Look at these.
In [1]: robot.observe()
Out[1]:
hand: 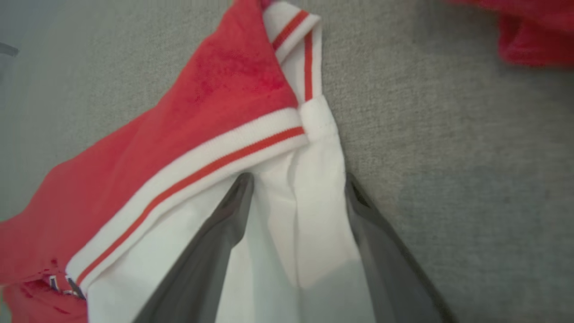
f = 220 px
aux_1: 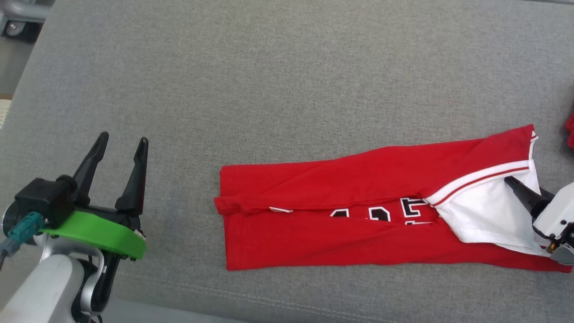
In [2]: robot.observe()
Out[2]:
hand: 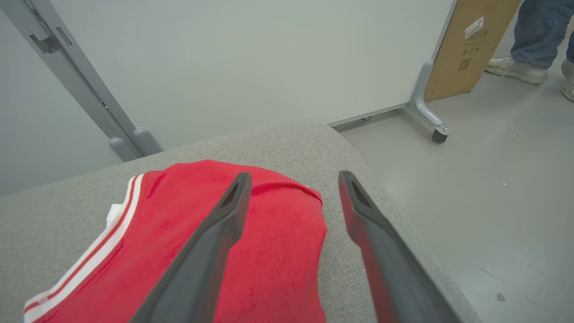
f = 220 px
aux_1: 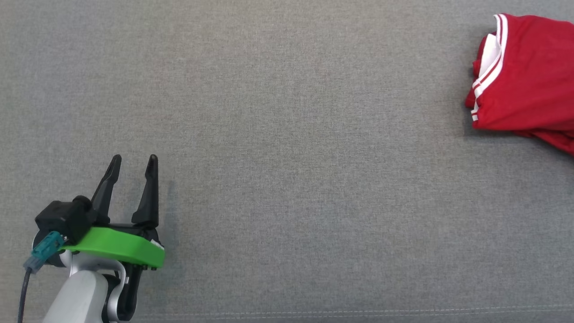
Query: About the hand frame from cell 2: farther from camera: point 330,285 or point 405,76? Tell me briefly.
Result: Point 405,76.
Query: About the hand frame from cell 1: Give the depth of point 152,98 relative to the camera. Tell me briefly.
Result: Point 152,98 sits about 13.7 centimeters away.
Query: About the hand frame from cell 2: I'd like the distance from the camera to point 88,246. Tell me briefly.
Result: The depth is 23.4 centimeters.
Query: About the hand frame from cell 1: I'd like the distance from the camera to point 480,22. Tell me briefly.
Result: 7.0 centimeters from the camera.
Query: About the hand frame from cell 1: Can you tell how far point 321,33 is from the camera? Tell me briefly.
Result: Roughly 9.8 centimeters.
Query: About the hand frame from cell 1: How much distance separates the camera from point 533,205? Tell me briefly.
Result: Looks like 6.2 centimeters.
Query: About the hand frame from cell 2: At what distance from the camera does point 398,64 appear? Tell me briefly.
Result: It's about 66.7 centimeters away.
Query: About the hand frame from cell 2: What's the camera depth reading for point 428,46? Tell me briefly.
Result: About 64.1 centimeters.
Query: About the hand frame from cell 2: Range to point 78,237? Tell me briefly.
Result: Around 24.4 centimeters.
